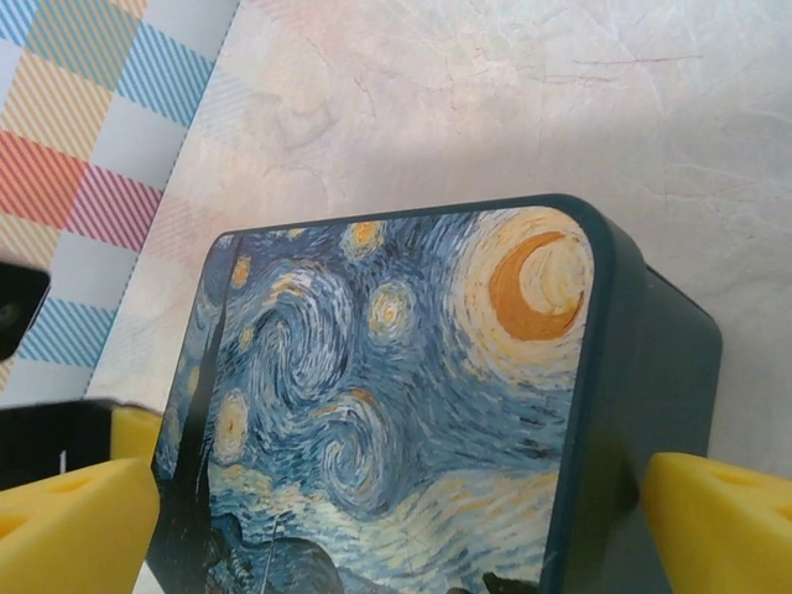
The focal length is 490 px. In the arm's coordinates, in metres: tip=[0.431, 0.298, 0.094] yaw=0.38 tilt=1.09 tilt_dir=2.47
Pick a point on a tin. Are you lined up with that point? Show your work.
Tin: at (408, 410)
Where the gripper would land, going straight down: (410, 482)
Gap right in the picture ≈ 0.000 m
Gap up in the picture ≈ 0.014 m
Picture right, in the arm's axes = (cos(yaw), sin(yaw)) = (cos(0.38), sin(0.38)) = (0.929, 0.371)
Picture up, in the arm's axes = (-sin(yaw), cos(yaw)) = (-0.371, 0.929)
Move = gap right × picture right + gap up × picture up = 0.000 × (0.929, 0.371) + 0.014 × (-0.371, 0.929) = (-0.005, 0.013) m
Target = tip + move = (0.431, 0.298) + (-0.005, 0.013) = (0.426, 0.311) m
Distance to move = √((-0.005)² + 0.013²) = 0.014 m
Lined up (within 0.02 m)? 0.014 < 0.02, so yes
